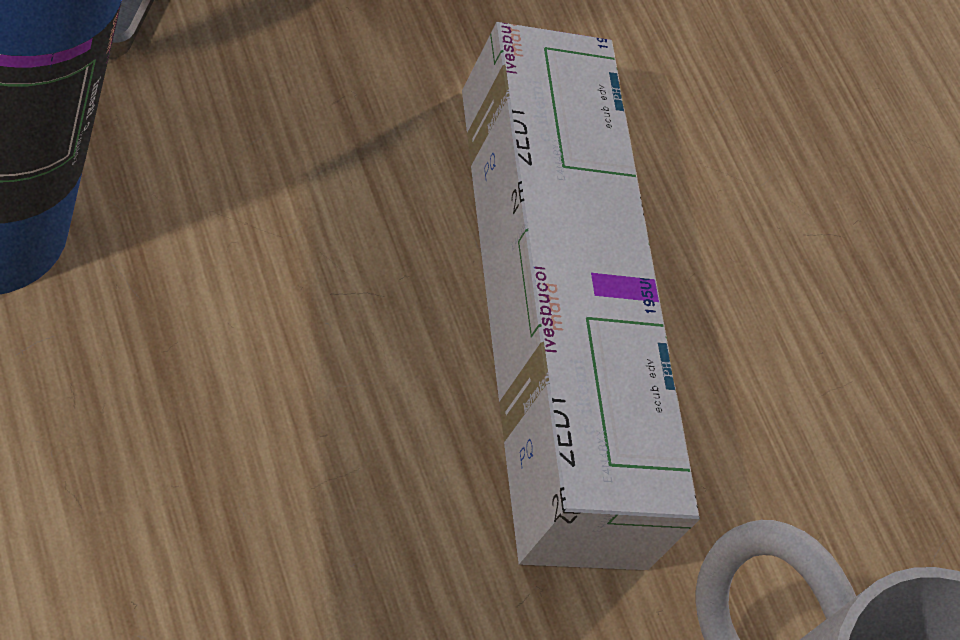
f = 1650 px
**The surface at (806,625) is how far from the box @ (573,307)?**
Close to 13.1 cm.

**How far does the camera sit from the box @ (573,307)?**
Depth: 53.0 cm.

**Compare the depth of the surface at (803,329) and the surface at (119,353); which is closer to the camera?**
Closer: the surface at (119,353)

